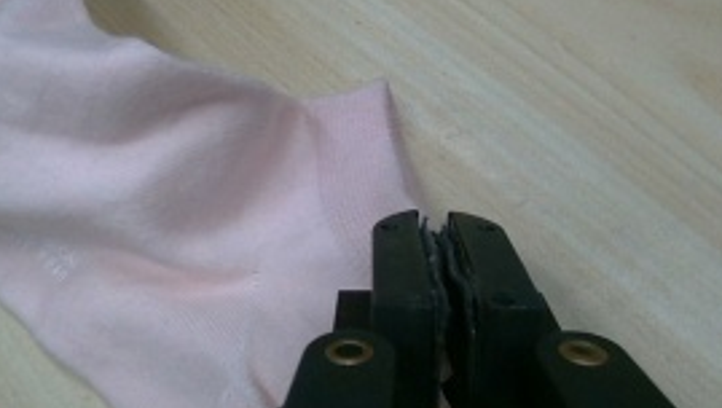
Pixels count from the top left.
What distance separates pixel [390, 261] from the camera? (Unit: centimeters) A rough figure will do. Pixel [390, 261] appears at a camera distance of 8cm.
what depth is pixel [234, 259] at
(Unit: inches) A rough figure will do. The depth of pixel [234, 259] is 4in.
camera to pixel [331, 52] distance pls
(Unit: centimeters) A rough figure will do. Measured from the camera, pixel [331, 52] is 15cm away.
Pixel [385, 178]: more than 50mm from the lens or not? yep
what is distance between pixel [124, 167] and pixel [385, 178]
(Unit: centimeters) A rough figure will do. As the crow flies, pixel [124, 167] to pixel [385, 178] is 4cm.
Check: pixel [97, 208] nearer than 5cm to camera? nope
